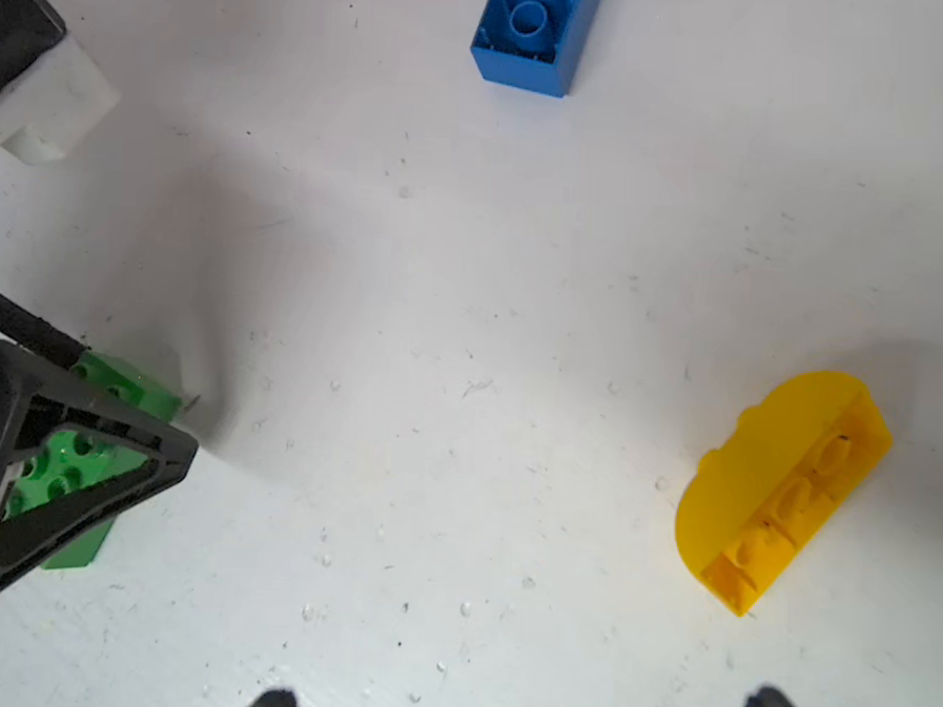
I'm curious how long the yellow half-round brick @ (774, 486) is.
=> 2.5 in
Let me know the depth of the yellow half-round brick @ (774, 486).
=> 7.2 in
